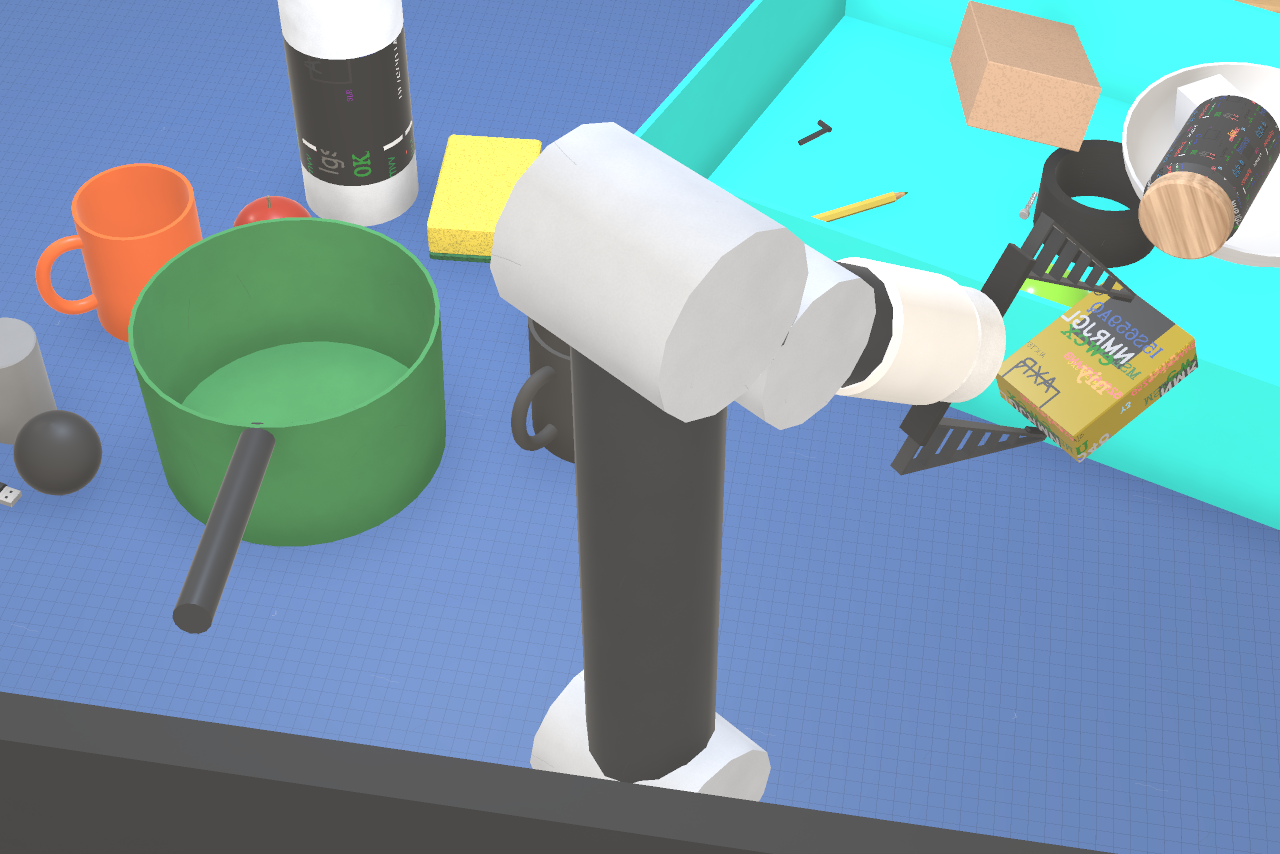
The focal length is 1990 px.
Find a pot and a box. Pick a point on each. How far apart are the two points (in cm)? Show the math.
Pot: pixel (285, 361), depth ~ 142.1 cm
Box: pixel (1096, 370), depth ~ 113.8 cm
Offset in the image plane ~ 51.3 cm
Depth offset = 142.1 - 113.8 = 28.3 cm
Distance = sqrt(offset in the image plane**2 + depth offset**2) = sqrt(51.3**2 + 28.3**2) = 58.6 cm
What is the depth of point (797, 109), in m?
1.633
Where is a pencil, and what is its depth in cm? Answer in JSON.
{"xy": [860, 206], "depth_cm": 153.6}
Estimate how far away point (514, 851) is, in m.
0.707
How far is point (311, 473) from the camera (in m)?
1.256
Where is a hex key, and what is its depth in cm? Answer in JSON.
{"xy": [817, 133], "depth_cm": 160.4}
